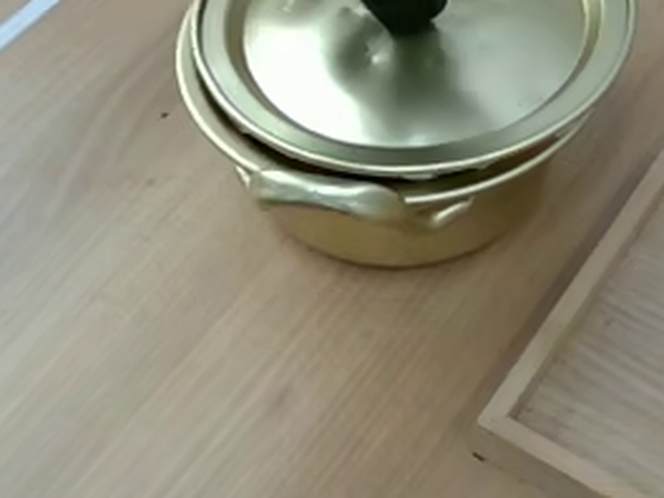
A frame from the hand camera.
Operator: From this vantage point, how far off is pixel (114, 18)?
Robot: About 51.0 centimeters
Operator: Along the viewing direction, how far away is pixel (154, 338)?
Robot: About 39.3 centimeters
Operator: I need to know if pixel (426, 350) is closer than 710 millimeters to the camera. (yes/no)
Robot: Yes
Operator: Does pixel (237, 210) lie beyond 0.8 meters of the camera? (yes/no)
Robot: No
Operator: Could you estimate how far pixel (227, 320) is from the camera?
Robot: About 39.5 centimeters
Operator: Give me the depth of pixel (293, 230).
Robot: About 39.5 centimeters
